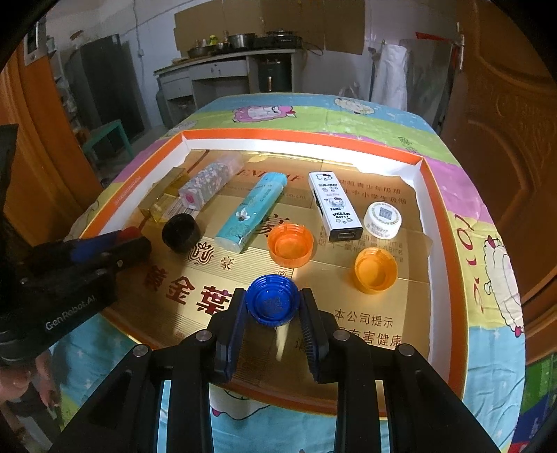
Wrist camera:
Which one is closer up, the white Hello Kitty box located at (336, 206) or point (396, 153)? Checking the white Hello Kitty box located at (336, 206) against point (396, 153), the one with less depth is the white Hello Kitty box located at (336, 206).
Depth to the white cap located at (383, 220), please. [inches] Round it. The white cap located at (383, 220) sits 6 in from the camera.
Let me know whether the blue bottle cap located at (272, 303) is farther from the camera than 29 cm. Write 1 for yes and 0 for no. 0
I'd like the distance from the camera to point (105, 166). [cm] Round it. Along the camera's viewing axis, point (105, 166) is 152 cm out.
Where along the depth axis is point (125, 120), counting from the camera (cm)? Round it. From the lens, point (125, 120) is about 179 cm away.
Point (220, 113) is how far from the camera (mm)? From the viewpoint of this photo, point (220, 113) is 372 mm away.
